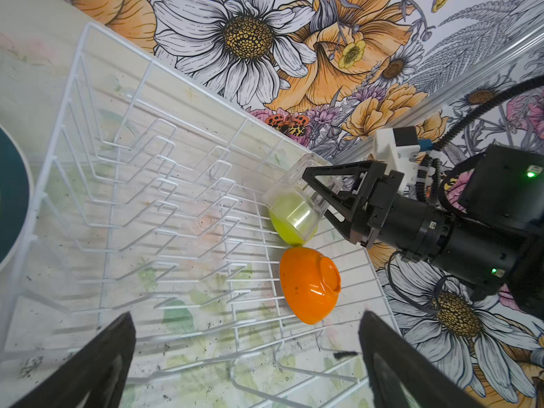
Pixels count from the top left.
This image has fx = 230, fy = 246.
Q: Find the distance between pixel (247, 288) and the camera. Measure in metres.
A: 0.346
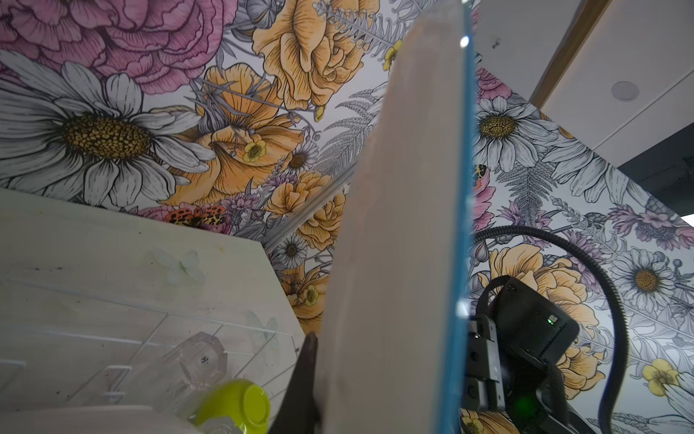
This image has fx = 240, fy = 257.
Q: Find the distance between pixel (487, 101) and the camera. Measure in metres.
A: 0.778
